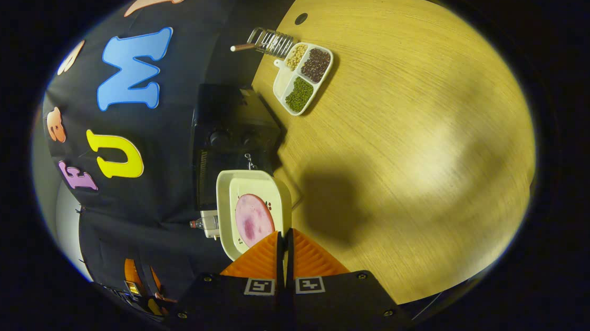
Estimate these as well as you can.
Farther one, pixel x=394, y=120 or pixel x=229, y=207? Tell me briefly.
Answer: Pixel x=229, y=207 is deeper.
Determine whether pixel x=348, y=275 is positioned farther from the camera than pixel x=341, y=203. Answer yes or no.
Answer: No
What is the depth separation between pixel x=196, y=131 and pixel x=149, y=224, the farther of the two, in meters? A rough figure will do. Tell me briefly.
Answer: Pixel x=149, y=224 is farther by 0.43m.
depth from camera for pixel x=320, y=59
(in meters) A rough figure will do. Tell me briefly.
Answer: Approximately 0.25m.
